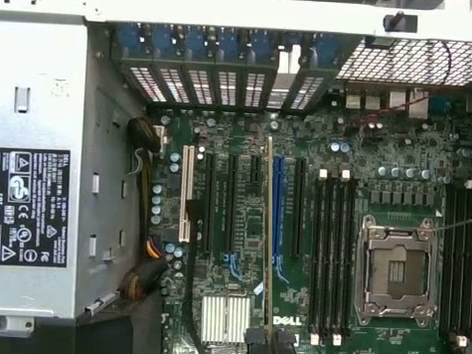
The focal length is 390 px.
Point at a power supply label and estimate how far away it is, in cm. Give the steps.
Location: (22, 207)
Edges: (20, 264), (24, 149)
Span in pixels = sqrt((24 - 20)**2 + (264 - 149)**2) = 115 px
Real span ~ 6.3 cm
Depth = focal length * real span / span in pixels = 390 * 6.3 / 115 = 21.4 cm
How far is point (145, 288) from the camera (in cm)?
30.0
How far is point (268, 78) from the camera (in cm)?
27.6
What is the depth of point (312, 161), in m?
0.36
